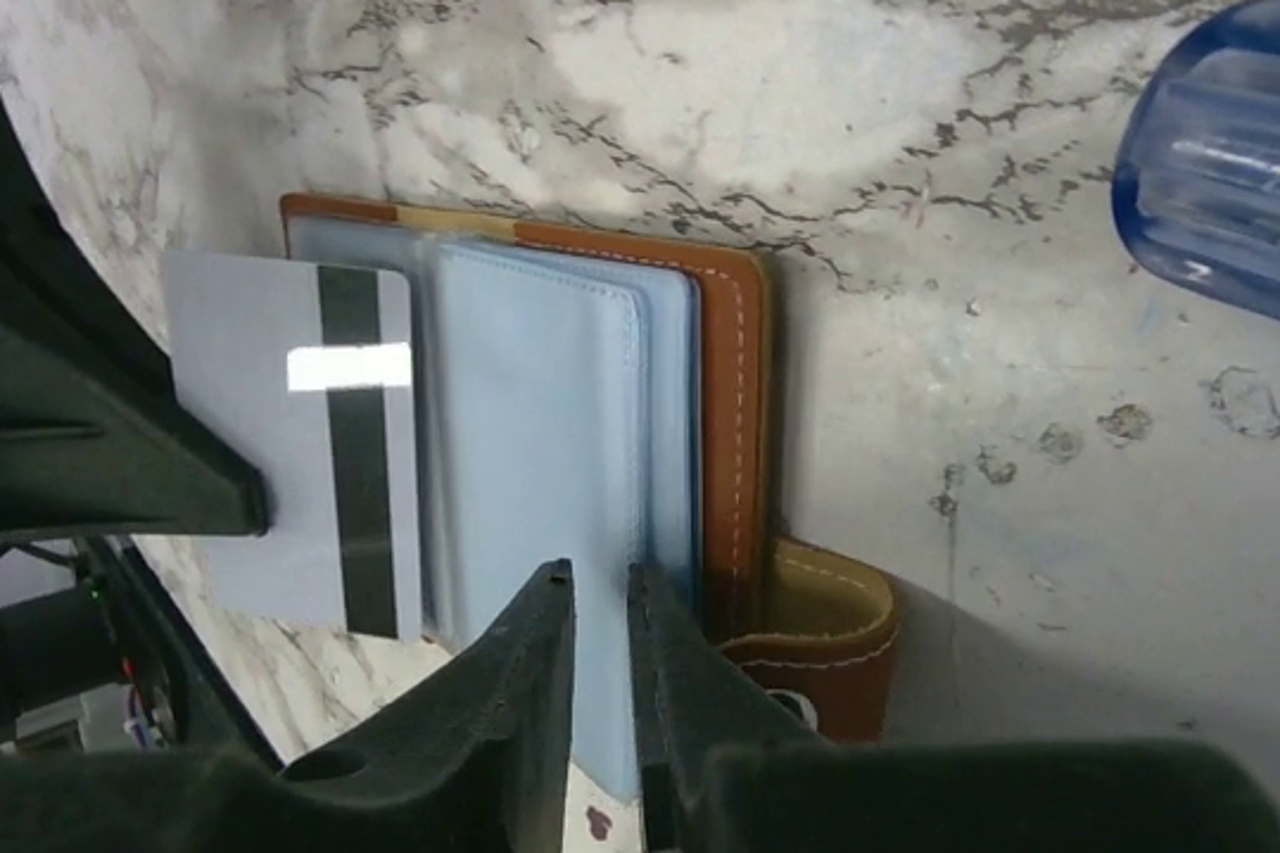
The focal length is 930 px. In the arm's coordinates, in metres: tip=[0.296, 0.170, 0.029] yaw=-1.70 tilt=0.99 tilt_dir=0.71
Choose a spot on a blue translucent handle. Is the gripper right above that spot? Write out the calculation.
Blue translucent handle: at (1250, 193)
Going straight down, the gripper lands at: (624, 576)
Offset right in the picture ≈ 0.085 m
Offset up in the picture ≈ 0.059 m
Picture right, in the arm's axes = (cos(yaw), sin(yaw)) = (cos(-1.70), sin(-1.70)) = (-0.129, -0.992)
Picture up, in the arm's axes = (-sin(yaw), cos(yaw)) = (0.992, -0.129)
Move = offset right · picture right + offset up · picture up = 0.085 · (-0.129, -0.992) + 0.059 · (0.992, -0.129) = (0.048, -0.092) m
Goal = tip + move = (0.296, 0.170) + (0.048, -0.092) = (0.344, 0.078) m
Distance to move = √(0.048² + (-0.092)²) = 0.104 m
Lined up (within 0.02 m)? 0.104 ≥ 0.02, so no
